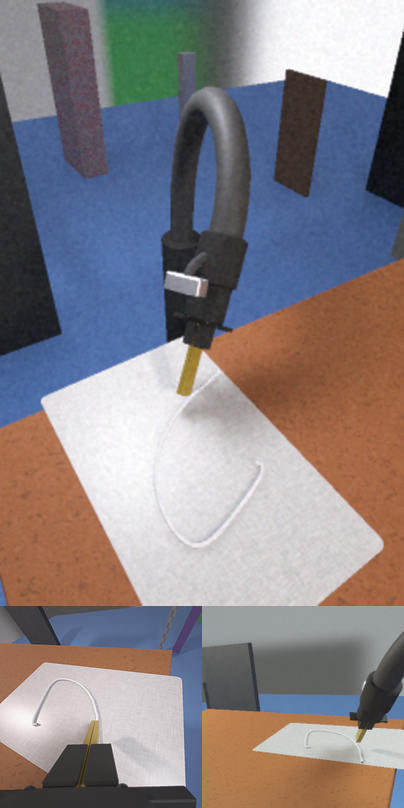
- Estimate how far from the lens pixel <198, 707> is. Round it.
- The camera is 99 cm from pixel <198, 707>.
- What distance separates pixel <33, 639> from pixel <195, 679>? Round it.
- About 214 cm, straight-line.
- Of the two, pixel <43, 615> and pixel <195, 679>, which is closest to the camera?
- Should be pixel <43, 615>.
- How far from the camera would you say pixel <51, 635> is? Round it.
- Roughly 98 cm.
